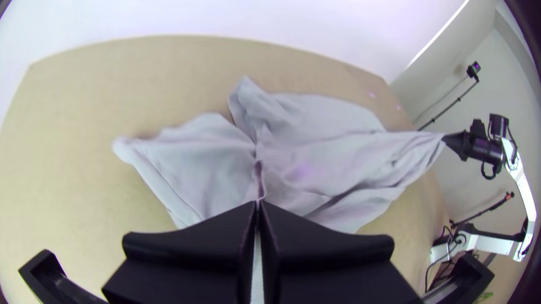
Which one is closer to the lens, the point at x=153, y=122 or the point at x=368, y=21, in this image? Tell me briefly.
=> The point at x=153, y=122 is nearer.
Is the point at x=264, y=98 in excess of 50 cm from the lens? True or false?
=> false
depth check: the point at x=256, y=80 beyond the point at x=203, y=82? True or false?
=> true
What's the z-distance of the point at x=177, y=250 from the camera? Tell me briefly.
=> Looks like 3.7 cm.
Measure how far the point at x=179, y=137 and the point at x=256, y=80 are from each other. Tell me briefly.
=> Looks like 19.7 cm.
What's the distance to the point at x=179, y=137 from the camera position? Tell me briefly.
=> Somewhere near 20.4 cm.
